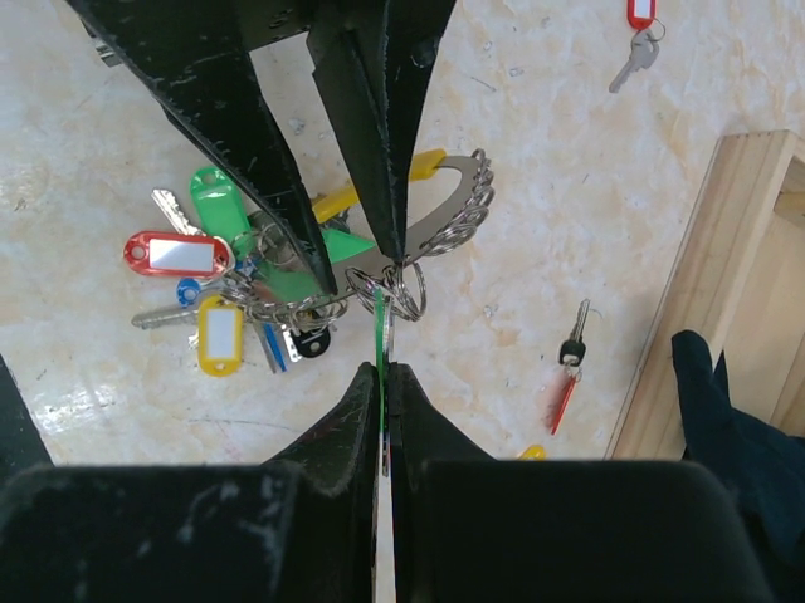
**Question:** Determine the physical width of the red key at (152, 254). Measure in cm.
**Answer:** 2.2 cm

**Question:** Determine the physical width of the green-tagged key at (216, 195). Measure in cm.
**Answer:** 2.2 cm

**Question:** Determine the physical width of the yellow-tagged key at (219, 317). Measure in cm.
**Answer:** 2.2 cm

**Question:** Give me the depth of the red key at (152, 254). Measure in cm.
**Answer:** 24.1 cm

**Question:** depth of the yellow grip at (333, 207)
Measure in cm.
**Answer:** 25.3 cm

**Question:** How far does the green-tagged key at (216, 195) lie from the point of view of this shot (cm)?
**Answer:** 24.7 cm

